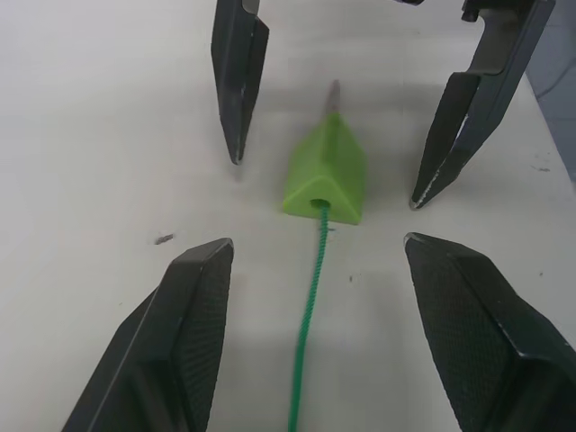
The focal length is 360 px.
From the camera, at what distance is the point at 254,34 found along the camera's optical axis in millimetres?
130

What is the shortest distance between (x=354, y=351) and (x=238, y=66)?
0.11 m

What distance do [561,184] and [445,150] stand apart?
0.224 feet

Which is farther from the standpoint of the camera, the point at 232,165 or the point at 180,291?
the point at 232,165

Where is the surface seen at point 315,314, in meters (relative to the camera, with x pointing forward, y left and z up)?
(0.126, -0.010, -0.035)

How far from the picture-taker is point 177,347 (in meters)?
0.06

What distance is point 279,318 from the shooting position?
126mm

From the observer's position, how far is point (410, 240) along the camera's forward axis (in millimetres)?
97

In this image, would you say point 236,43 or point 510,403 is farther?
point 236,43

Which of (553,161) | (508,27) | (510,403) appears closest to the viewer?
(510,403)

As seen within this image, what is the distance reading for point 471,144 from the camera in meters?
0.12

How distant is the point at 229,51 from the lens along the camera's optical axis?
0.423ft

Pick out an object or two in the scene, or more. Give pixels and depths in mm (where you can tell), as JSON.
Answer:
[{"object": "lace", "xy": [310, 307]}, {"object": "green block", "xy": [325, 172], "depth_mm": 127}]

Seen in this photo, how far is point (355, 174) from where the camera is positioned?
143mm

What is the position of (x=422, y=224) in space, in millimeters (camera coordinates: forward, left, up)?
(143, -54, -4)

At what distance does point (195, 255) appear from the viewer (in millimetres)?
81

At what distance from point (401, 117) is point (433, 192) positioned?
2.32 inches
